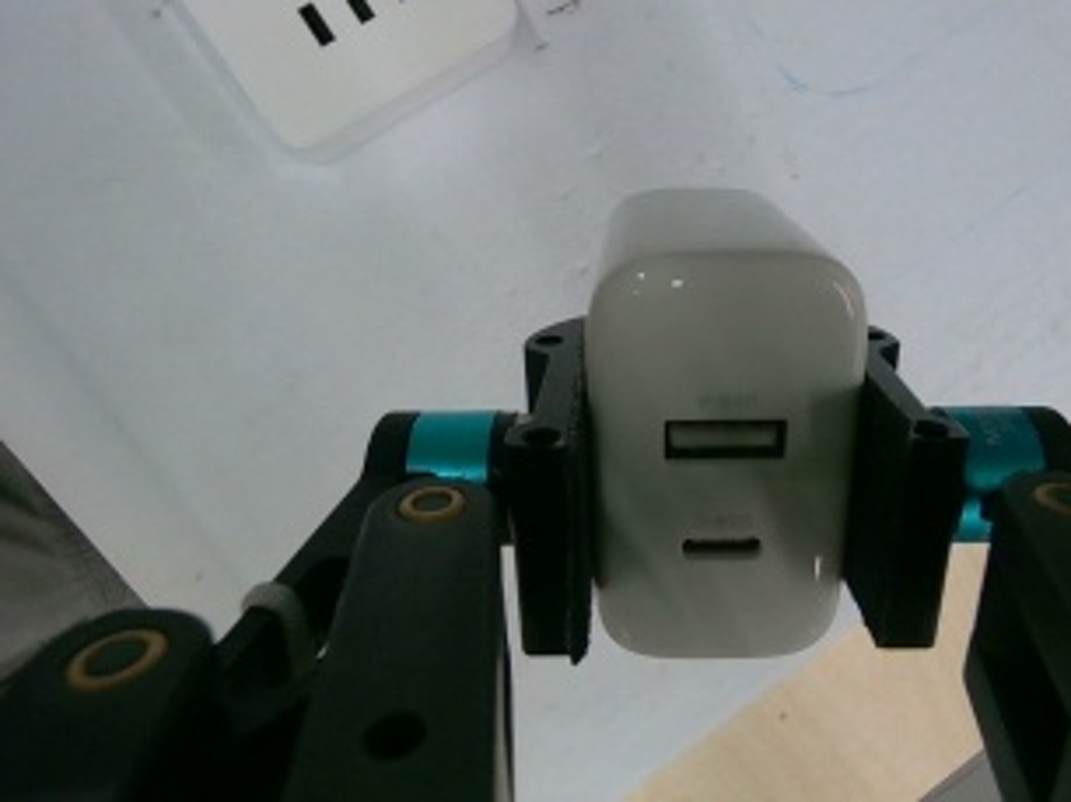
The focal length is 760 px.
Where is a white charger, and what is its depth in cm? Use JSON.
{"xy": [726, 330], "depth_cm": 9.0}
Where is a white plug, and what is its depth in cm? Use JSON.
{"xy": [344, 40], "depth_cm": 23.1}
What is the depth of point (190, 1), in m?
0.222
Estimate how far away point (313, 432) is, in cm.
27.3
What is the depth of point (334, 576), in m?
0.078
